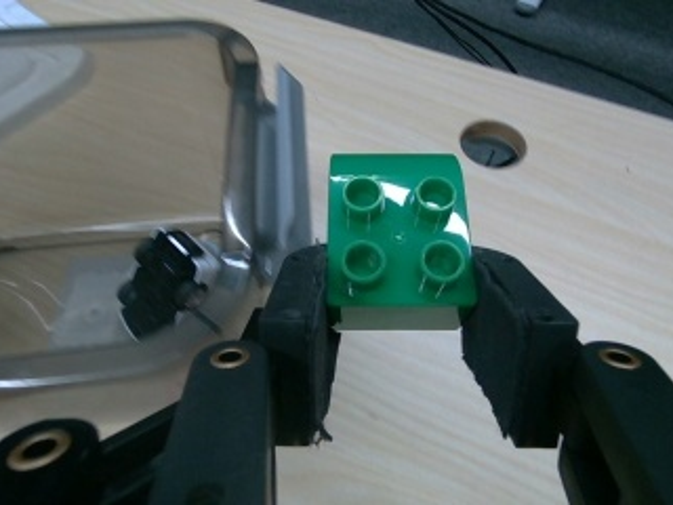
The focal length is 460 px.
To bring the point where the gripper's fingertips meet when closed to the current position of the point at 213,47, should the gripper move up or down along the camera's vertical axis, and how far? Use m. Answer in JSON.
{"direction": "up", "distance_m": 0.098}

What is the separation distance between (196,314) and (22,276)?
0.733 feet

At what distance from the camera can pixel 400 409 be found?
0.242 metres

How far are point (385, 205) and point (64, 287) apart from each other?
258 millimetres

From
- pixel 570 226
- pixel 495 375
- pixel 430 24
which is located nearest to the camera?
pixel 495 375

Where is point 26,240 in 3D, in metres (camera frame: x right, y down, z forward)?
(-0.202, -0.008, 0.307)

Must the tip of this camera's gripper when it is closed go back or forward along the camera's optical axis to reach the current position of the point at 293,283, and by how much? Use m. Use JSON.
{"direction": "back", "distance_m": 0.027}

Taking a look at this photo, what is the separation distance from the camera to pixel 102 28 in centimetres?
21.3

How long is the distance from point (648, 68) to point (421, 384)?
5.099 ft

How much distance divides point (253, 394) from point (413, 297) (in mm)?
41

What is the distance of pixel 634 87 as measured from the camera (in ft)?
4.260

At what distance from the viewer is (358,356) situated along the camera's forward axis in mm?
258

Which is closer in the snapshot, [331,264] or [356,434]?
[331,264]

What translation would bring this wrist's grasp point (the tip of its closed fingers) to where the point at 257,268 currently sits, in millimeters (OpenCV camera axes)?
(-39, -2, 31)

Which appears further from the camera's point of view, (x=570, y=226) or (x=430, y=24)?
(x=430, y=24)

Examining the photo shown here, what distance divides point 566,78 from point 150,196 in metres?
1.389

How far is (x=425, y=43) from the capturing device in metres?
1.431

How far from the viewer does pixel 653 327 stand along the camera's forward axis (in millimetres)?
258

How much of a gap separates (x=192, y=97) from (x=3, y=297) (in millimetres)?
175

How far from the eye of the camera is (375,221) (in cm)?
9.9

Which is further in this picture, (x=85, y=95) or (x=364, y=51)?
(x=364, y=51)

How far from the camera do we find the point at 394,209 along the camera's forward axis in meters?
0.101

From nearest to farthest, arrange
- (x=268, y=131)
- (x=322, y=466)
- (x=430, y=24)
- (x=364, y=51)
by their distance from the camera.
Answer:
(x=268, y=131) → (x=322, y=466) → (x=364, y=51) → (x=430, y=24)

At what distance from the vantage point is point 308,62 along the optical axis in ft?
1.298

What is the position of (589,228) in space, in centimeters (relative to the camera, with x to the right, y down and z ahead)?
(16.9, -1.6, 29.5)

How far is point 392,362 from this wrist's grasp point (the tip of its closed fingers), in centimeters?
15.5

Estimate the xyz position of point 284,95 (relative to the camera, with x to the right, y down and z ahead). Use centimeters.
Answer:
(-2.0, -6.1, 17.9)
